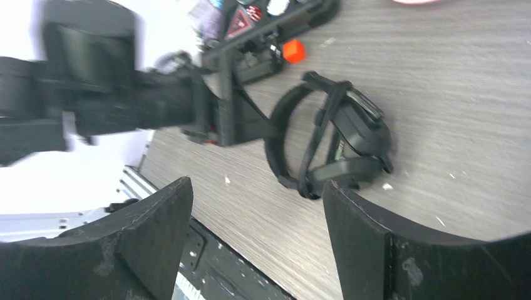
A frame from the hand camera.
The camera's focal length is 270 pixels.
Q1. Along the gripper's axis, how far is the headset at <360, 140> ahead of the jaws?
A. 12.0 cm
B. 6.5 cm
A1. A.

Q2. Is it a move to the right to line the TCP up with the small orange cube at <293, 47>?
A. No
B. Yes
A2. B.

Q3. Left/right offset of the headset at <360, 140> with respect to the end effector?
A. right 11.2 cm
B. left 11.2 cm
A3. A.

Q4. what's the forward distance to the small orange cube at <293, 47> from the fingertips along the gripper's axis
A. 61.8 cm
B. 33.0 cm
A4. B.

